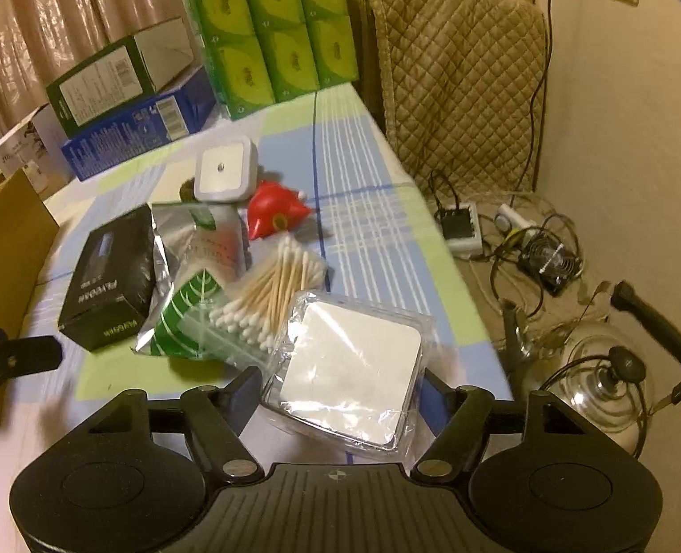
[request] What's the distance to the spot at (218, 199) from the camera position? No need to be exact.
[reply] 306mm
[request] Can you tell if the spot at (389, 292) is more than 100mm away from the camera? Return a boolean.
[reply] true
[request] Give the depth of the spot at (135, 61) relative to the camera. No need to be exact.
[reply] 360mm
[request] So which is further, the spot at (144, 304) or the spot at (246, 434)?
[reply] the spot at (144, 304)
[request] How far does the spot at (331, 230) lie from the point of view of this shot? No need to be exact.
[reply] 277mm
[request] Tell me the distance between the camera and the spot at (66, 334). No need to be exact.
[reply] 202mm
